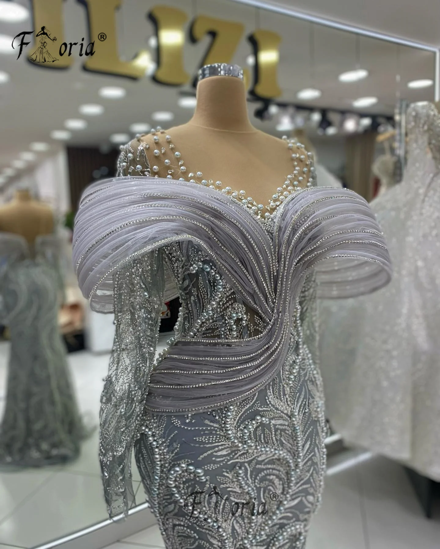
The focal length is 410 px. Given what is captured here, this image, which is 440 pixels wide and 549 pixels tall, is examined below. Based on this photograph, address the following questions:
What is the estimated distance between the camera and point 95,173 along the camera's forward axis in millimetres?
1990

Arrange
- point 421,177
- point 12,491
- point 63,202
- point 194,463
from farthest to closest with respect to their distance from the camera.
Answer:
1. point 63,202
2. point 12,491
3. point 421,177
4. point 194,463

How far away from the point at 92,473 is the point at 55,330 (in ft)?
2.38

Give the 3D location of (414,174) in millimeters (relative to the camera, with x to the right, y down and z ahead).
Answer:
(715, -370, 1510)

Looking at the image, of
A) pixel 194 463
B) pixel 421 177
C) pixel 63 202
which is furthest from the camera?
pixel 63 202

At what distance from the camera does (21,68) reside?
1.50 m

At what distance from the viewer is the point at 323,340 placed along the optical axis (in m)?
1.75

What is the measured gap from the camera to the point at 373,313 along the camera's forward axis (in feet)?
5.19

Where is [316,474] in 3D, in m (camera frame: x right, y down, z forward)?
(0.20, 0.40, 0.83)

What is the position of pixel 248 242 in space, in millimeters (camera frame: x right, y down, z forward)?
(49, -57, 718)

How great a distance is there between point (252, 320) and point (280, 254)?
0.13 metres

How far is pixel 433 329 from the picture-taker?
57.7 inches

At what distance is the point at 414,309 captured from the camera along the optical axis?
149 cm

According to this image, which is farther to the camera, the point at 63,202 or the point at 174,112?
the point at 63,202

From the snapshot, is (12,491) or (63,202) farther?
(63,202)

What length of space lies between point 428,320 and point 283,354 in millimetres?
973

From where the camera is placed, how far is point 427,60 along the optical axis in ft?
5.93

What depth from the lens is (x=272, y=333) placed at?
736 millimetres

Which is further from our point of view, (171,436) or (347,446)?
(347,446)

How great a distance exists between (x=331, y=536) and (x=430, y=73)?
6.60ft

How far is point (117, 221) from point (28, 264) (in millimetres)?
1532

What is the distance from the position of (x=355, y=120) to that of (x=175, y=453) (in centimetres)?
188

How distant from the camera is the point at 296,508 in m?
0.80
